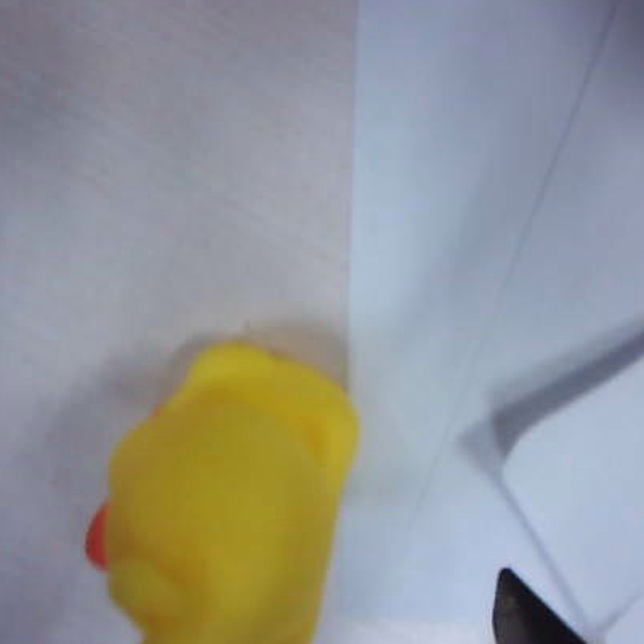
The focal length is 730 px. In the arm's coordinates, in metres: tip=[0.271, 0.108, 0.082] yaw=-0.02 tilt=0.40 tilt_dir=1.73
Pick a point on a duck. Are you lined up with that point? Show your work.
Duck: pixel (226, 532)
Where the gripper would land: (216, 582)
Gap right in the picture ~ 0.001 m
Gap up in the picture ~ 0.006 m
Picture right, in the arm's axes = (cos(yaw), sin(yaw)) = (cos(-0.02), sin(-0.02)) = (1.000, -0.020)
Picture up, in the arm's axes = (-sin(yaw), cos(yaw)) = (0.020, 1.000)
Move = gap right * picture right + gap up * picture up = 0.001 * (1.000, -0.020) + 0.006 * (0.020, 1.000) = (0.001, 0.006) m
Target = tip + move = (0.271, 0.108) + (0.001, 0.006) = (0.272, 0.114) m
Distance to move = sqrt(0.001**2 + 0.006**2) = 0.006 m
Lined up (within 0.02 m)? 0.006 < 0.02, so yes
